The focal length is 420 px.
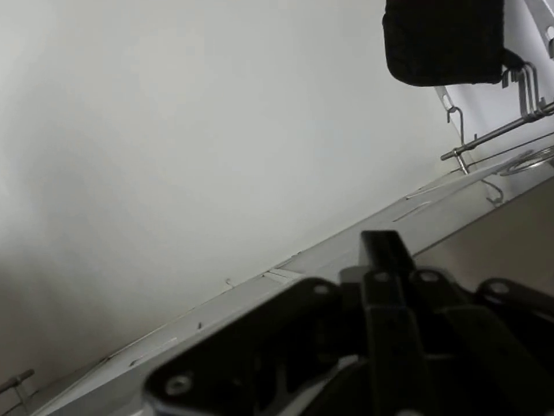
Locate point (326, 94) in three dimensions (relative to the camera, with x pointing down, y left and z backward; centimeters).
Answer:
(-18.7, -8.2, -69.5)

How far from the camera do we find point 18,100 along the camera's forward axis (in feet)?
2.148

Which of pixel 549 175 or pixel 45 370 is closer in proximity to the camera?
pixel 549 175

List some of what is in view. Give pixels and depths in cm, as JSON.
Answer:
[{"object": "mitt", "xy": [444, 43], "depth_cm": 51.3}, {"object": "hood", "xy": [550, 222], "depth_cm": 23.9}]

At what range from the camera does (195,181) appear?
26.28 inches

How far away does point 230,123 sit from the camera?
0.678m

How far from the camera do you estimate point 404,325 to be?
0.316ft

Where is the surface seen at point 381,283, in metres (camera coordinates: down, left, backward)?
(0.022, -0.030, -0.122)

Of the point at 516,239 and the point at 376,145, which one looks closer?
the point at 516,239

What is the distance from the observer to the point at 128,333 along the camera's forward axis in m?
0.646

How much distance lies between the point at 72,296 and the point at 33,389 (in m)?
0.138

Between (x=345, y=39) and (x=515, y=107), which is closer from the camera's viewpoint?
(x=515, y=107)

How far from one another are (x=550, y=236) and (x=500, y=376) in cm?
19.9

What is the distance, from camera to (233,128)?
2.224 ft

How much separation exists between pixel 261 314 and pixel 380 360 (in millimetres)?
36

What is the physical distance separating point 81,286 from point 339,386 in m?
0.640

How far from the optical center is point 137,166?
662 millimetres

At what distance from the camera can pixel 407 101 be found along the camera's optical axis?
0.705m
